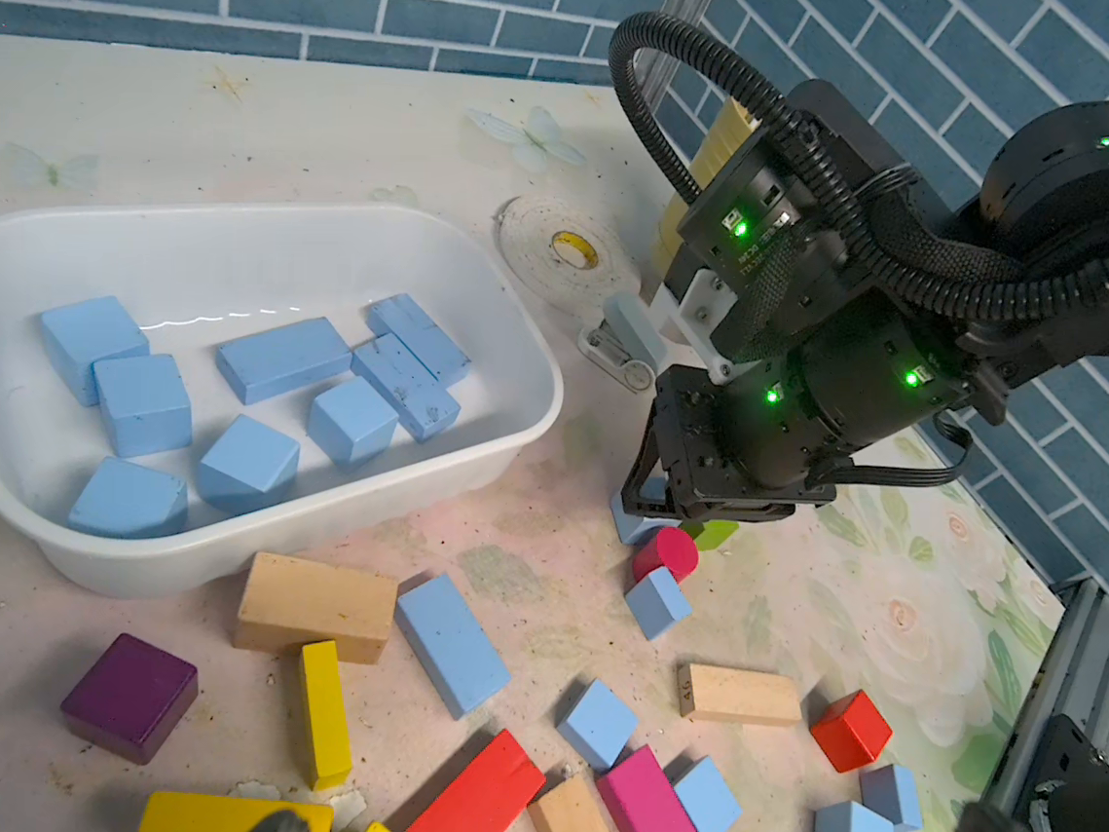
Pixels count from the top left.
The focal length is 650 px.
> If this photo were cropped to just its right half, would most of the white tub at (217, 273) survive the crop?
no
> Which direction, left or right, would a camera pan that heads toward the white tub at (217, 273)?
left
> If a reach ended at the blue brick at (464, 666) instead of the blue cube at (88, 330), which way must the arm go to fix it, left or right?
left
